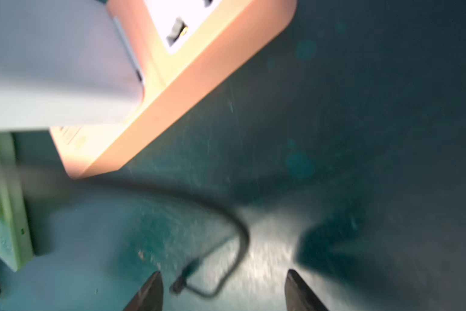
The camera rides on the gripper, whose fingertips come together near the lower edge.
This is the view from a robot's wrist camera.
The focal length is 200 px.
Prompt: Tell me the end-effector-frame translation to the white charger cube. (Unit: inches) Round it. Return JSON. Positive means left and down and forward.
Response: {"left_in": 2, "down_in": -3, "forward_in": 0}

